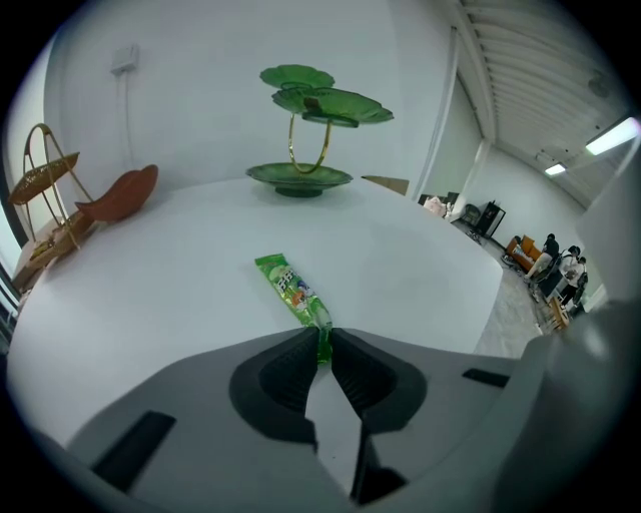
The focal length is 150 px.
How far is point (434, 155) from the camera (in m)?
1.090
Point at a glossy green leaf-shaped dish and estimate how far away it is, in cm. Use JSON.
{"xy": [281, 175], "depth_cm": 38.4}
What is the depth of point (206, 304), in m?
0.113
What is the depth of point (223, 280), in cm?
13.5
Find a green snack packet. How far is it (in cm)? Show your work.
Position in the image: (301, 300)
Endpoints: (291, 310), (316, 295)
Size in the image = √((316 − 291)² + (310 − 295)²) = 29 px
True size ≈ 2.5 cm
Distance = focal length × true size / size in the image = 150 × 2.5 / 29 = 12.9 cm
